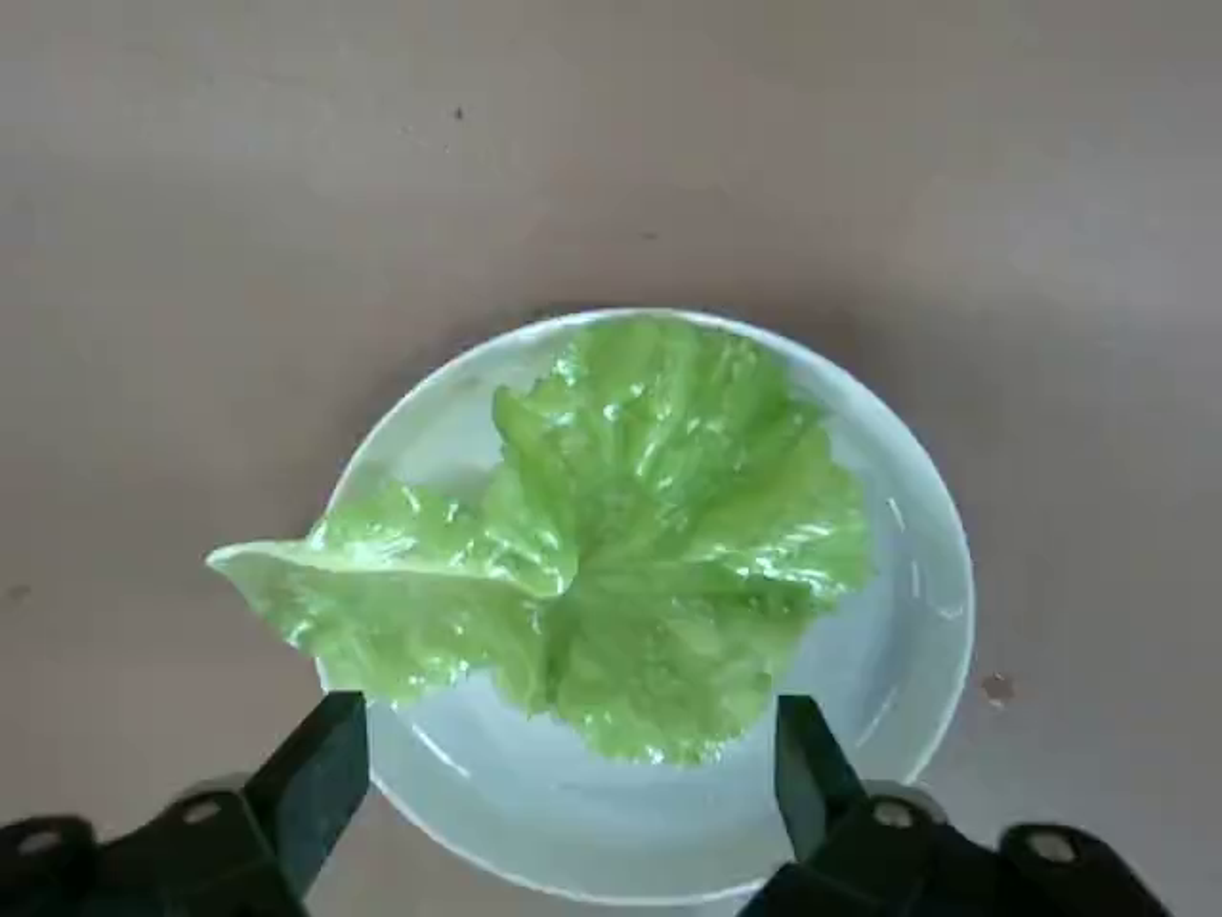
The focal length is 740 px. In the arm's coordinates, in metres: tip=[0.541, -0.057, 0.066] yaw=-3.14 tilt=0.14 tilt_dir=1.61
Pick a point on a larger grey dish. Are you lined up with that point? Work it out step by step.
Larger grey dish: at (896, 614)
Going straight down, the gripper lands at: (587, 598)
Error right in the image ≈ 0.088 m
Error up in the image ≈ -0.006 m
Image right, in the arm's axes = (cos(yaw), sin(yaw)) = (cos(-3.14), sin(-3.14)) = (-1.000, -0.002)
Image up, in the arm's axes = (-sin(yaw), cos(yaw)) = (0.002, -1.000)
Move = error right × image right + error up × image up = 0.088 × (-1.000, -0.002) + (-0.006) × (0.002, -1.000) = (-0.088, 0.006) m
New position = tip + move = (0.541, -0.057) + (-0.088, 0.006) = (0.453, -0.051) m
Distance to move = √((-0.088)² + 0.006²) = 0.088 m
Lined up (within 0.02 m)? 0.088 ≥ 0.02, so no
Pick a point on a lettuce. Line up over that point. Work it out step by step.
Lettuce: at (594, 543)
Going straight down, the gripper lands at: (587, 598)
Error right in the image ≈ 0.002 m
Error up in the image ≈ 0.017 m
Image right, in the arm's axes = (cos(yaw), sin(yaw)) = (cos(-3.14), sin(-3.14)) = (-1.000, -0.002)
Image up, in the arm's axes = (-sin(yaw), cos(yaw)) = (0.002, -1.000)
Move = error right × image right + error up × image up = 0.002 × (-1.000, -0.002) + 0.017 × (0.002, -1.000) = (-0.002, -0.017) m
New position = tip + move = (0.541, -0.057) + (-0.002, -0.017) = (0.539, -0.074) m
Distance to move = √((-0.002)² + (-0.017)²) = 0.017 m
Lined up to begin with (within 0.02 m)? 0.017 < 0.02, so yes
